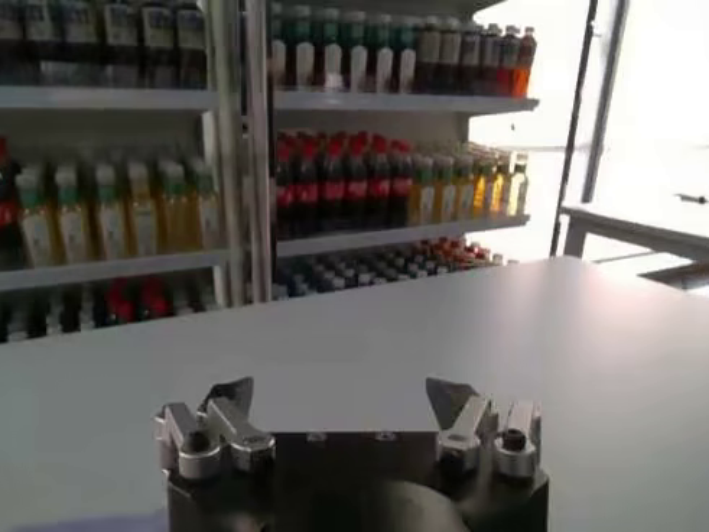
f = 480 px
What depth would a depth sensor at the camera report for the spot at x=341, y=46, in centimeters? Roughly is fine.
=> Approx. 119 cm.
What distance separates the spot at x=119, y=263 from the camera, in centimeters? Roughly is fine.
=> Approx. 100 cm.
Does the spot at x=221, y=323 fall at a range of less than 33 cm from the camera? Yes or no?
=> No.
Check: the spot at x=617, y=312 nearer than 37 cm to camera? Yes or no?
=> No.
is the spot at x=693, y=61 further away than 500 cm from cam
Yes or no?
=> No.
What's the depth to the spot at x=75, y=113, in centimeters? Roughly is fine.
=> Approx. 117 cm.
Between the spot at x=341, y=46 and the spot at x=221, y=323, how far is it, in centimeters? Roughly is fine.
=> Approx. 88 cm.
How far does the spot at x=425, y=343 lie from the point of view of this shot, in centimeters? Roughly is fine.
=> Approx. 57 cm.
